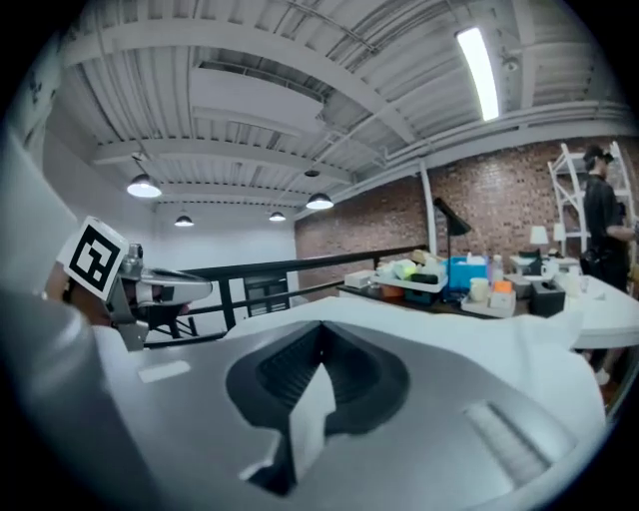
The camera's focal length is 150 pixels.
The spot at pixel (422, 174) lies at roughly 2.21 m from the camera.
The spot at pixel (399, 140) sits 2.25 m from the camera.
The 3D distance between the spot at pixel (407, 307) and the spot at pixel (187, 190) comes to 5.04 m.
The depth of the spot at pixel (352, 225) is 3.93 m.
The camera depth at the spot at pixel (361, 242) is 3.71 m.
The straight-line distance between the spot at pixel (399, 140) and the spot at pixel (422, 174) is 0.77 m.
Along the camera's viewing axis, the spot at pixel (187, 190) is 3.08 m out.
